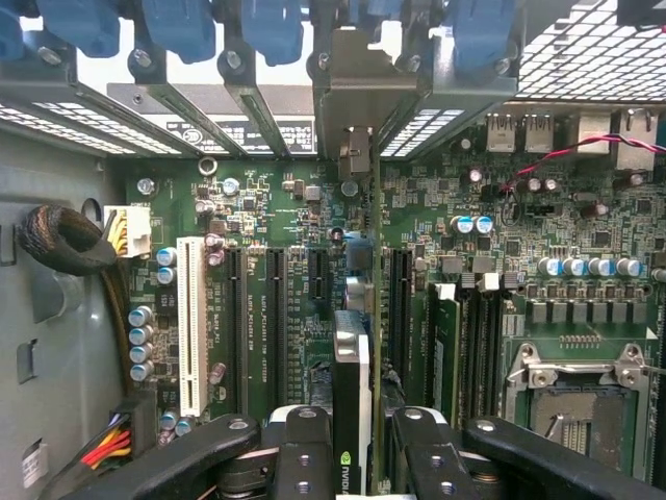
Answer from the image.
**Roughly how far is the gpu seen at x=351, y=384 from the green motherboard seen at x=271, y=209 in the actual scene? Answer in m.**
roughly 0.106 meters

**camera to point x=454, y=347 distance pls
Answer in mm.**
roughly 179 millimeters

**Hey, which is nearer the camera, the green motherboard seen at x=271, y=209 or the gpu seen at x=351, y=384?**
the gpu

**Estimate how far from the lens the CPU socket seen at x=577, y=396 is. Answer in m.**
roughly 0.211 meters

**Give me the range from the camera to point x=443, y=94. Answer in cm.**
roughly 9.6 centimeters

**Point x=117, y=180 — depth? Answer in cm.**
roughly 19.9 centimeters

